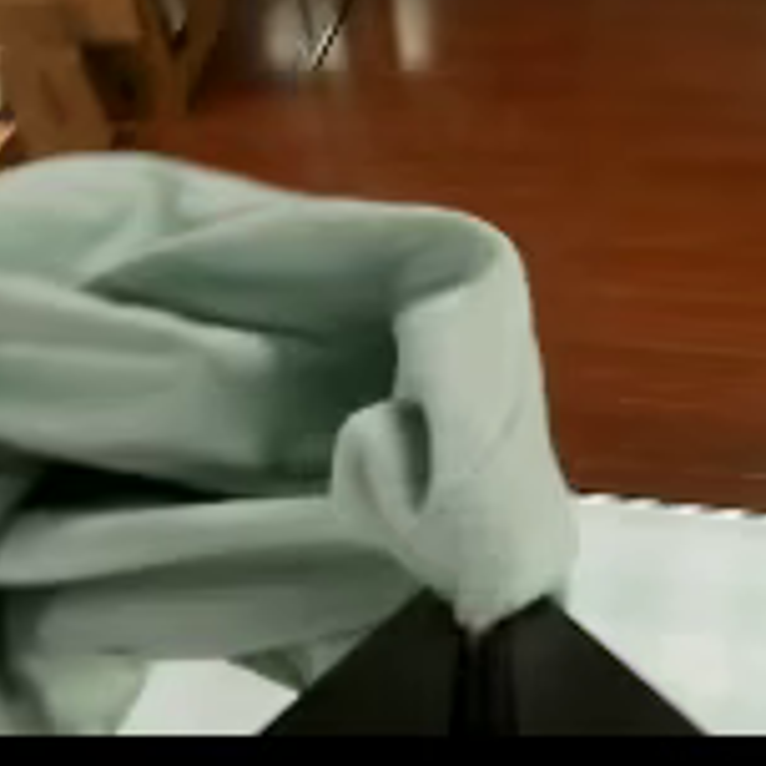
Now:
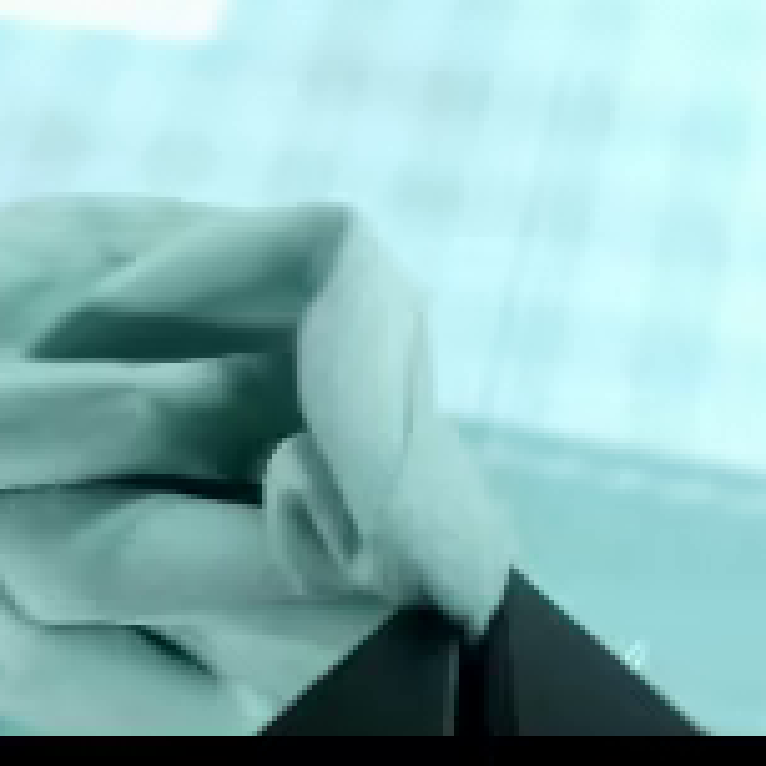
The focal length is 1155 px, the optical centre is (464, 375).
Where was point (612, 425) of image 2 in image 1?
out of view
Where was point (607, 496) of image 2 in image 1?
out of view
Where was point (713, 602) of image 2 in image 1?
out of view
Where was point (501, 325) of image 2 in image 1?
out of view
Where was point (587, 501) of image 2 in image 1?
out of view
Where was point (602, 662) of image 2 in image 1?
on the gripper
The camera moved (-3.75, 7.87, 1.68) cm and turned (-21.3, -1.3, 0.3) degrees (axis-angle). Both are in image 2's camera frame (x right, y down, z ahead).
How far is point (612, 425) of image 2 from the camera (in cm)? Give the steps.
Match in image 1: out of view, so can't triangulate
Estimated depth: about 61.1 cm
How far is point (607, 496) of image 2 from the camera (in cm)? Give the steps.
Match in image 1: out of view, so can't triangulate
Estimated depth: about 59.6 cm
